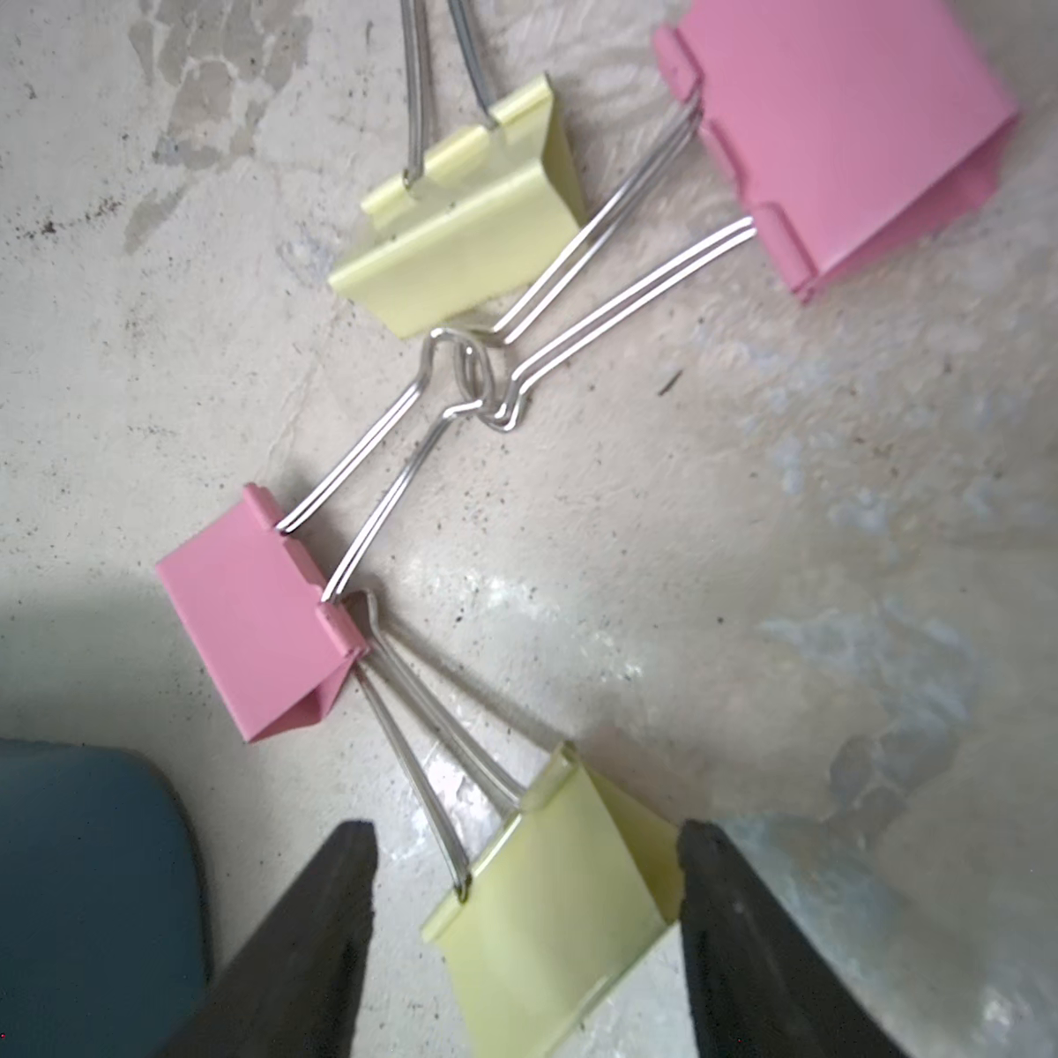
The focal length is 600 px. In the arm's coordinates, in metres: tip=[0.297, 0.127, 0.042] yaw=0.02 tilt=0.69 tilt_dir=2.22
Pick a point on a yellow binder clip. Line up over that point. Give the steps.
Yellow binder clip: pixel (468, 226)
Going straight down, the gripper lands at: (569, 826)
Error right in the image ≈ -0.015 m
Error up in the image ≈ 0.104 m
Image right, in the arm's axes = (cos(yaw), sin(yaw)) = (cos(0.02), sin(0.02)) = (1.000, 0.020)
Image up, in the arm's axes = (-sin(yaw), cos(yaw)) = (-0.020, 1.000)
Move = error right × image right + error up × image up = -0.015 × (1.000, 0.020) + 0.104 × (-0.020, 1.000) = (-0.017, 0.104) m
Goal = tip + move = (0.297, 0.127) + (-0.017, 0.104) = (0.280, 0.231) m
Length of the move = √((-0.017)² + 0.104²) = 0.105 m
Lined up before the move (within 0.02 m)? 0.105 ≥ 0.02, so no
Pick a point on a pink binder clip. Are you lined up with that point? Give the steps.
Pink binder clip: pixel (280, 644)
Going straight down, the gripper lands at: (569, 826)
Error right in the image ≈ -0.070 m
Error up in the image ≈ 0.027 m
Image right, in the arm's axes = (cos(yaw), sin(yaw)) = (cos(0.02), sin(0.02)) = (1.000, 0.020)
Image up, in the arm's axes = (-sin(yaw), cos(yaw)) = (-0.020, 1.000)
Move = error right × image right + error up × image up = -0.070 × (1.000, 0.020) + 0.027 × (-0.020, 1.000) = (-0.071, 0.026) m
Goal = tip + move = (0.297, 0.127) + (-0.071, 0.026) = (0.226, 0.153) m
Length of the move = √((-0.071)² + 0.026²) = 0.076 m
Lined up (within 0.02 m)? 0.076 ≥ 0.02, so no
